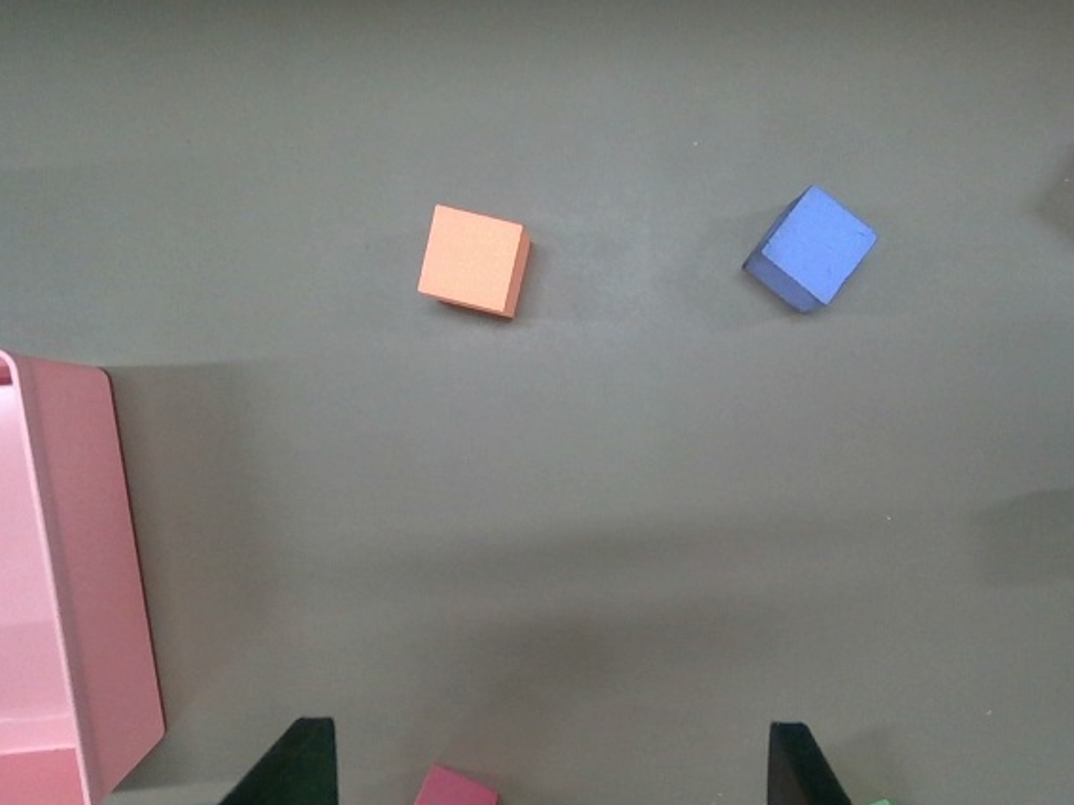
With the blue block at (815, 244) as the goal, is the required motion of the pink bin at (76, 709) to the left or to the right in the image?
Right
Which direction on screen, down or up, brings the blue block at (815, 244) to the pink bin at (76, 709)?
Down
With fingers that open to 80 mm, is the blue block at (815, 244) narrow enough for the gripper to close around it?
Yes
